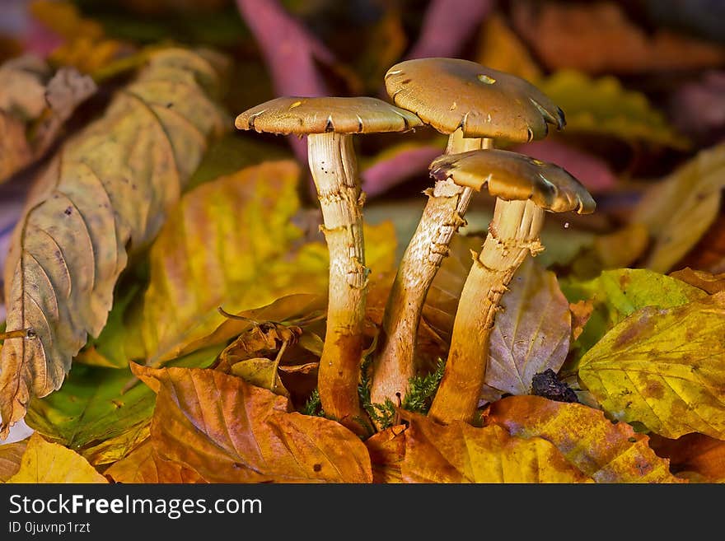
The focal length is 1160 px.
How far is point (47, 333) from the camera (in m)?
0.343
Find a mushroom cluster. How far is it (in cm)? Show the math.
Location: (443, 213)
Opposite edges: (361, 431), (456, 62)
Size in the image = √((456 - 361)² + (431 - 62)²) = 381 px
Physical size ≈ 10.1 cm
Depth = focal length × physical size / size in the image = 1160 × 10.1 / 381 = 30.8 cm
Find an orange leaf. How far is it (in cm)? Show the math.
Location: (247, 431)
Opposite edges: (133, 372), (371, 471)
Size in the image = √((371 - 133)² + (471 - 372)²) = 258 px
Physical size ≈ 6.8 cm
Depth = focal length × physical size / size in the image = 1160 × 6.8 / 258 = 30.6 cm
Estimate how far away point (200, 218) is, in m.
0.406
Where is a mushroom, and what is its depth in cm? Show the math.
Location: (445, 209)
Opposite edges: (378, 402), (482, 66)
Size in the image = √((482 - 378)² + (402 - 66)²) = 352 px
Physical size ≈ 9.1 cm
Depth = focal length × physical size / size in the image = 1160 × 9.1 / 352 = 30.0 cm
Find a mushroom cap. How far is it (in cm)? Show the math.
Location: (327, 116)
Opposite edges: (236, 118), (419, 119)
Size in the image = √((419 - 236)² + (119 - 118)²) = 183 px
Physical size ≈ 4.6 cm
Depth = focal length × physical size / size in the image = 1160 × 4.6 / 183 = 29.2 cm
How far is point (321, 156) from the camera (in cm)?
31.1
